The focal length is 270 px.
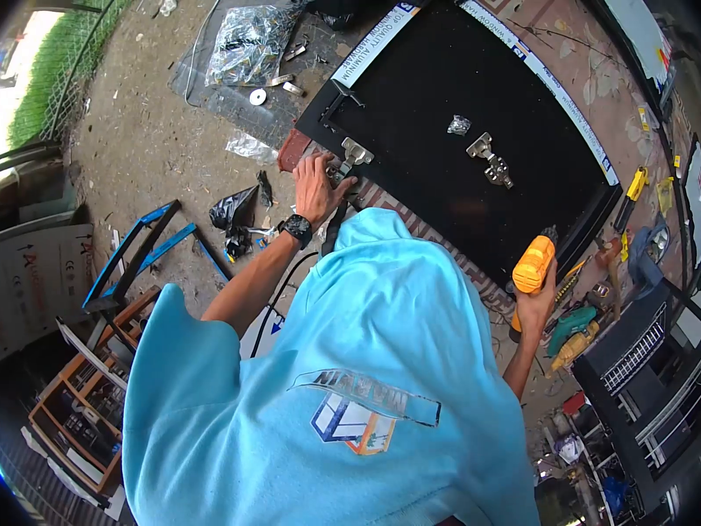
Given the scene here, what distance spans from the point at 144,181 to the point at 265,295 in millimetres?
1533

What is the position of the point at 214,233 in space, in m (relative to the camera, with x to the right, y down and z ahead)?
(-0.745, -0.162, 1.336)

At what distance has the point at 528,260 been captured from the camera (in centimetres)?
34.1

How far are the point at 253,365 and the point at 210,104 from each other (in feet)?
1.673

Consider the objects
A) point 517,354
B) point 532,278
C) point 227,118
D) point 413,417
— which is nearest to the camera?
point 413,417

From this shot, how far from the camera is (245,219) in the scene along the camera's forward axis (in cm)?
126.9

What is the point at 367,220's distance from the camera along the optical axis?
1.521 feet

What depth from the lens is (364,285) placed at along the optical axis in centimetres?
32.4

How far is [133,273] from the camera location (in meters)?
0.967

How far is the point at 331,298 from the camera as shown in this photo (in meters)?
0.335

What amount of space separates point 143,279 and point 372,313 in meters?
1.824

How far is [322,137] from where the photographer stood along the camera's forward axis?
0.446m

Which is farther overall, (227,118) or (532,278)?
(227,118)

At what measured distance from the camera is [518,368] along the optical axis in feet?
1.149

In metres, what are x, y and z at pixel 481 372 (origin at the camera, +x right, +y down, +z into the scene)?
(0.146, 0.123, 0.258)

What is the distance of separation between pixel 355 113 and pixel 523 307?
17.42 inches

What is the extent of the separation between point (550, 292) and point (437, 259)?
0.215 meters

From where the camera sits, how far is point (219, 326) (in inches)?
11.43

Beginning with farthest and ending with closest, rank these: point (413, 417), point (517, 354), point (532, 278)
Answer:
point (517, 354), point (532, 278), point (413, 417)

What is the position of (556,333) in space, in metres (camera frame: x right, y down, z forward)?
(0.605, 0.210, 0.600)

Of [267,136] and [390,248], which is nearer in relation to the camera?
[390,248]

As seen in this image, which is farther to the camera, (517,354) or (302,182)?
(302,182)

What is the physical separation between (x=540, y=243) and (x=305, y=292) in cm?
38.4
